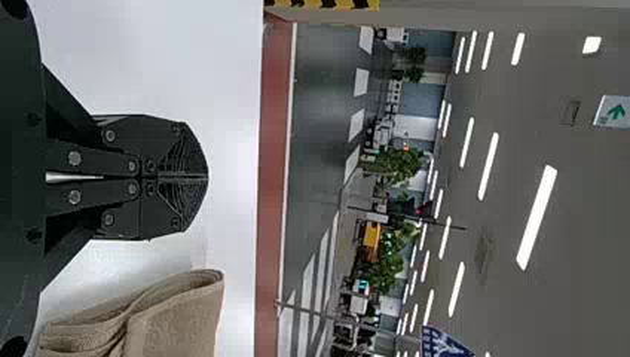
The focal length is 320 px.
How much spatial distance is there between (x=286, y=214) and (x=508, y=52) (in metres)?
5.267

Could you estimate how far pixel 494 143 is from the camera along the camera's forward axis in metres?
5.741

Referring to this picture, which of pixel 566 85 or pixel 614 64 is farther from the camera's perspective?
pixel 566 85

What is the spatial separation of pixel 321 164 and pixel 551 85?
3.054 metres

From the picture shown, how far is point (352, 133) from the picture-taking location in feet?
22.786

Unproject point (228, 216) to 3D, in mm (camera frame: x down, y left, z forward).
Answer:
(58, 128, 473)

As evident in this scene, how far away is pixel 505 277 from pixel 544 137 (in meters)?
1.907

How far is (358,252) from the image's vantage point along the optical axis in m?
10.352

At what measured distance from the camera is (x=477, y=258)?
5611 millimetres

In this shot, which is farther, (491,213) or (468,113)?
(468,113)

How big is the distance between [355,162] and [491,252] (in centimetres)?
377.6

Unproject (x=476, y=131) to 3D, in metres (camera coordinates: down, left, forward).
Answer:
(-1.051, -3.721, 7.403)

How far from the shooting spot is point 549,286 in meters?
3.208

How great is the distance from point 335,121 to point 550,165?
2.894 meters

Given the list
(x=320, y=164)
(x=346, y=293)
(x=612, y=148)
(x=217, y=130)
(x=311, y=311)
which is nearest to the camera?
(x=217, y=130)

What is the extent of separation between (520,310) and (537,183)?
1.510 m

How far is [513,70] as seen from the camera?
5.452 m

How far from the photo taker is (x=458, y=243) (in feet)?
23.863

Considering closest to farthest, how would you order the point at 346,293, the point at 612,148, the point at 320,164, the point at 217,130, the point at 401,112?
the point at 217,130
the point at 612,148
the point at 320,164
the point at 346,293
the point at 401,112

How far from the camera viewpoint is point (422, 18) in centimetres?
204.9

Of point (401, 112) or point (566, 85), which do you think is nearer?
point (566, 85)

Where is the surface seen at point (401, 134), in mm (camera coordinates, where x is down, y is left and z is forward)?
(-1781, -3636, 13497)

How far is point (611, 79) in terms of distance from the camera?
9.081 ft
